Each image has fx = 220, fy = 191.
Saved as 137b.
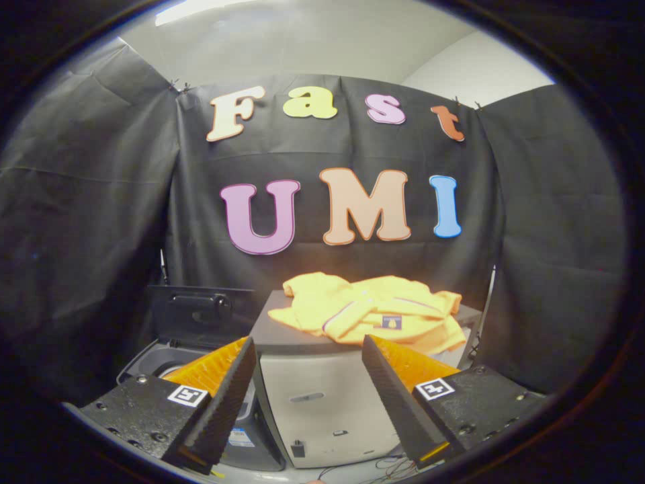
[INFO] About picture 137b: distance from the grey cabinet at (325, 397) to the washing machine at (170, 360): 519 mm
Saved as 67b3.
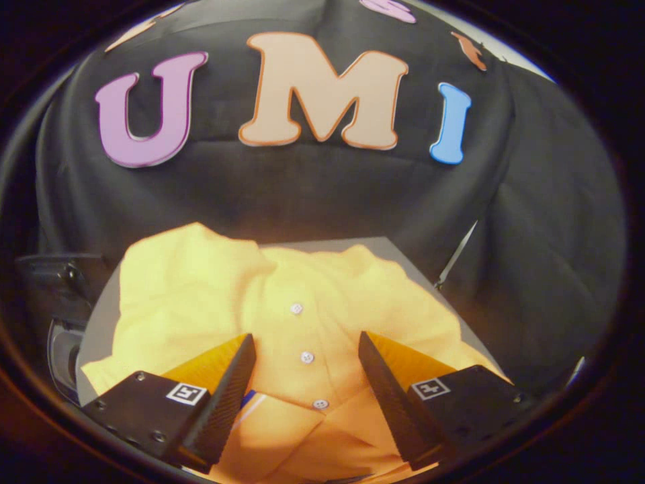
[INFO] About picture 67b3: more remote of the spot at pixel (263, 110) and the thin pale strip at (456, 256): the thin pale strip at (456, 256)
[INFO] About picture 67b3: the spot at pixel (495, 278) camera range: 718 mm
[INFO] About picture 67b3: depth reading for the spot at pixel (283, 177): 441 mm
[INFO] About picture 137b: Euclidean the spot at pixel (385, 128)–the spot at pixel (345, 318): 849 mm
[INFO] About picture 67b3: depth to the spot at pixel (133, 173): 337 mm
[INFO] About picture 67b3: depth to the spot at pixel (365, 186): 497 mm
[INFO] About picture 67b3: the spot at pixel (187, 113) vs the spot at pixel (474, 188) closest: the spot at pixel (187, 113)
